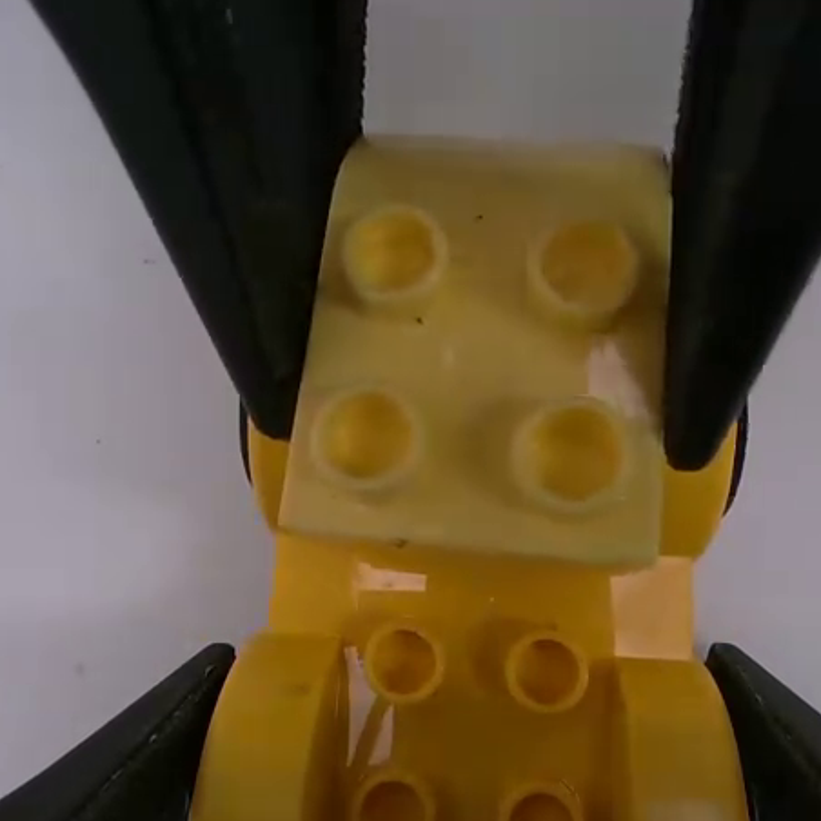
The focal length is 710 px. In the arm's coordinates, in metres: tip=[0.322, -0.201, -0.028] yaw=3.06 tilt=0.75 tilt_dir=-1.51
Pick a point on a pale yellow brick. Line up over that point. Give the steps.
Pale yellow brick: at (469, 362)
Where the gripper would land: (468, 683)
Error right in the image ~ 0.007 m
Error up in the image ~ 0.030 m
Image right, in the arm's axes = (cos(yaw), sin(yaw)) = (cos(3.06), sin(3.06)) = (-0.997, 0.082)
Image up, in the arm's axes = (-sin(yaw), cos(yaw)) = (-0.082, -0.997)
Move = error right * image right + error up * image up = 0.007 * (-0.997, 0.082) + 0.030 * (-0.082, -0.997) = (-0.009, -0.029) m
New position = tip + move = (0.322, -0.201) + (-0.009, -0.029) = (0.313, -0.230) m
Length of the move = sqrt((-0.009)**2 + (-0.029)**2) = 0.030 m
Lined up before the move (within 0.02 m)? 0.030 >= 0.02, so no
